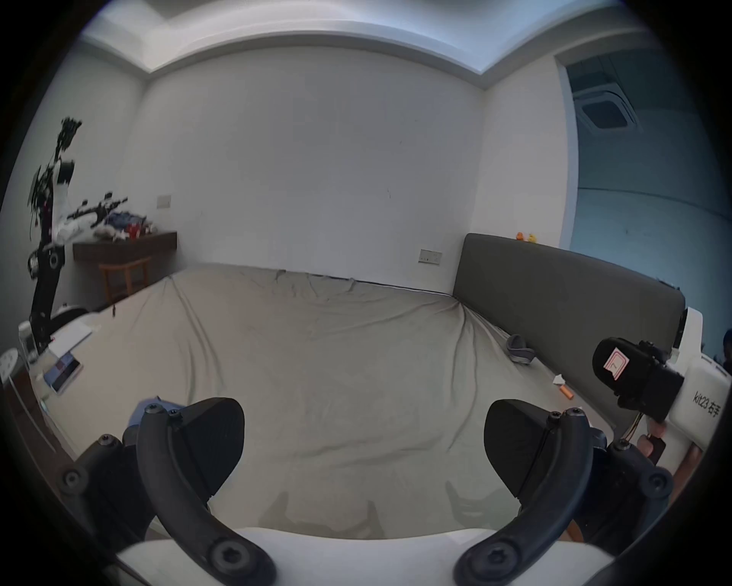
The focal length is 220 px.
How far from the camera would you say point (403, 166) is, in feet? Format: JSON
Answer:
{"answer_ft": 4.4}
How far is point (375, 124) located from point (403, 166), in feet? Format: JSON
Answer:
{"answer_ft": 1.2}
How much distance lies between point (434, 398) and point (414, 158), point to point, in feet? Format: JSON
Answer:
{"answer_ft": 4.9}
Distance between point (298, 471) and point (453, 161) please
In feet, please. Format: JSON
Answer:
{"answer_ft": 6.1}
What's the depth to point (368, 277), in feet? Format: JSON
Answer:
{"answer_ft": 5.1}
